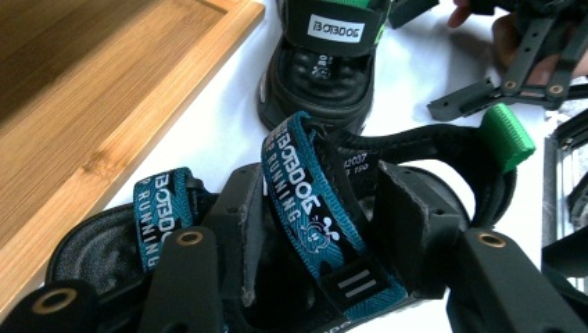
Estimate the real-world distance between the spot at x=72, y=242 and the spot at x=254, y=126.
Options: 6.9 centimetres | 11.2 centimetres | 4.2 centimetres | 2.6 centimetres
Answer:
11.2 centimetres
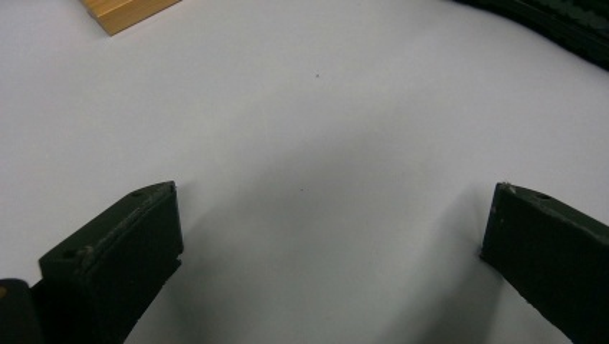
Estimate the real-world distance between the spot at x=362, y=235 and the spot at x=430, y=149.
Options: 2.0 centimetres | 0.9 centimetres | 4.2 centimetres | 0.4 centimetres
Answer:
4.2 centimetres
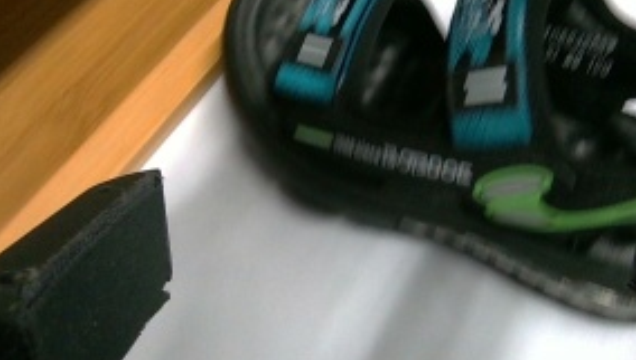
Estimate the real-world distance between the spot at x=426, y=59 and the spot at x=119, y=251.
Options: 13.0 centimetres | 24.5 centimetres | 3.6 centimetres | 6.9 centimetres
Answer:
13.0 centimetres
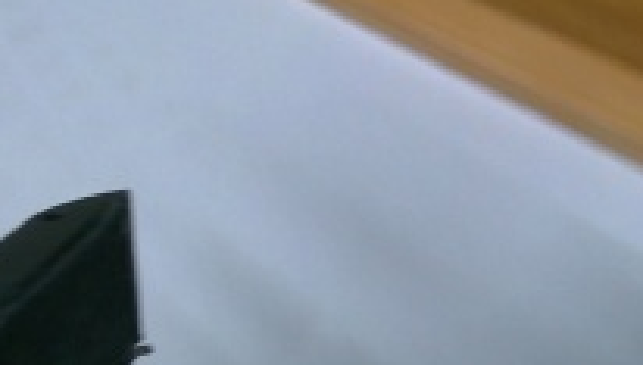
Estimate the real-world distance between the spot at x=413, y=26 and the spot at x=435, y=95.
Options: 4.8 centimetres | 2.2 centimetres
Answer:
2.2 centimetres
